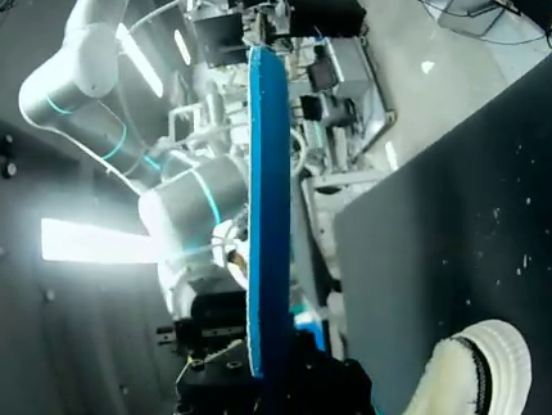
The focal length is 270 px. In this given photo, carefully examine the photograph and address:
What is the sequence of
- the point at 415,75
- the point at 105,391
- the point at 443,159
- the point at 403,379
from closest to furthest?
1. the point at 443,159
2. the point at 403,379
3. the point at 415,75
4. the point at 105,391

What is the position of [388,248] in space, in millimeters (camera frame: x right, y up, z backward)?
(155, -54, -350)

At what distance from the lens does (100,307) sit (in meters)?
2.66

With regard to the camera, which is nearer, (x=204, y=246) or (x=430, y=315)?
(x=430, y=315)

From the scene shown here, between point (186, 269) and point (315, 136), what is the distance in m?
3.15

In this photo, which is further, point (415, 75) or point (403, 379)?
point (415, 75)

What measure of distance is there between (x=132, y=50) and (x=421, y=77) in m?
3.71

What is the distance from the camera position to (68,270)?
2.29 meters

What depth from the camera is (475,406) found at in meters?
0.09

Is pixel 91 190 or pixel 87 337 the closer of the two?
pixel 87 337

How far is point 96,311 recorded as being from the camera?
255.3 centimetres

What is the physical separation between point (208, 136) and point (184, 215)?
3.627 ft

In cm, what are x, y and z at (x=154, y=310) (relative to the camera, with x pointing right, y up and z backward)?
(-219.7, -179.8, -428.7)

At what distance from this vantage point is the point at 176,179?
0.38m

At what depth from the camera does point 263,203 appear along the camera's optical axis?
73 millimetres

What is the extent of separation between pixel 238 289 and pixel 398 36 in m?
1.67

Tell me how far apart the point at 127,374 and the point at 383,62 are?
15.537ft

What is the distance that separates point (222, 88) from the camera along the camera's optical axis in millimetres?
1879

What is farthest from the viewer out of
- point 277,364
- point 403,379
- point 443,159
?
point 403,379

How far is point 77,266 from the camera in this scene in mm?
2444

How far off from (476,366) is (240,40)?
2301 millimetres

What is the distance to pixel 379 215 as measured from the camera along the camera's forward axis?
0.37 metres

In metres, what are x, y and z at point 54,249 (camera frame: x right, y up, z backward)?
(-1.607, -0.246, -1.470)
